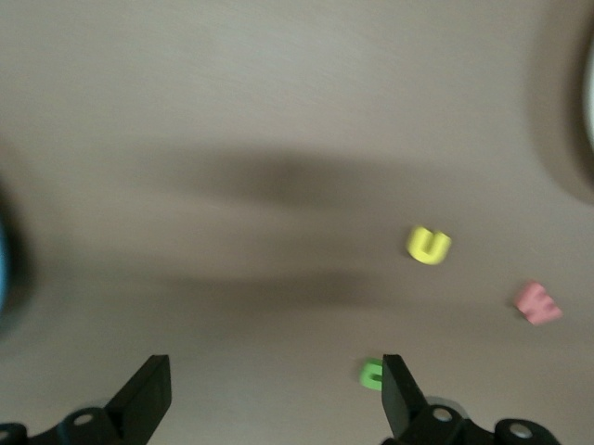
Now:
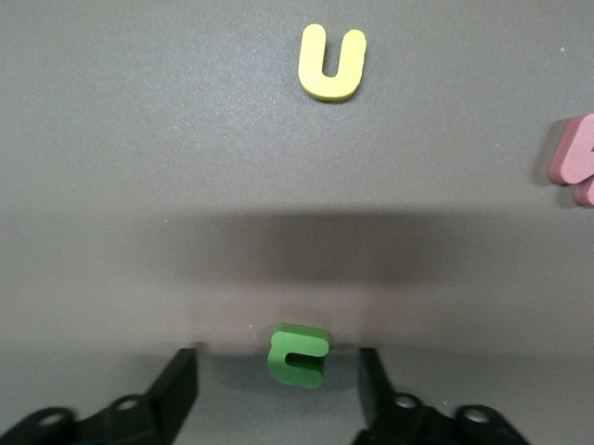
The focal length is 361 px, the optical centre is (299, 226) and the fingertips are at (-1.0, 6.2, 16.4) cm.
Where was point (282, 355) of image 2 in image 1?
[368, 374]
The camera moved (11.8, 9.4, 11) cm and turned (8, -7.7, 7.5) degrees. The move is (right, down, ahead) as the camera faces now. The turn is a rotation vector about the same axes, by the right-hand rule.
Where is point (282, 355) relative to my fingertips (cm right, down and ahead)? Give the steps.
Match in image 1: (368, 374)
Lens distortion: small
Corrected for the turn = (368, 374) rotated by (-8, 7.7, -7.5) degrees = (452, 429)
Disparity in x = 452 - 282 = 170 px
Pixels from centre = 452 - 299 = 153 px
Depth = (focal length * move right - pixels from centre * move ahead) / disparity = (361 * 11.8 - 153 * 11) / 170 = (4259.8 - 1683) / 170 = 2576.8 / 170 = 15.2 cm
Right of the camera = (x - centre x) * depth / focal length = (282 - 299) * 15.2 / 361 = -0.7 cm
Down from the camera = (y - centre y) * depth / focal length = (355 - 226) * 15.2 / 361 = 5.4 cm
From the fingertips = (right, down, depth) - fingertips = (-0.7, 5.4, 15.2) - (-1.0, 6.2, 16.4) = (0.3, -0.8, -1.2) cm
Would the fingertips close on that exact spot? yes
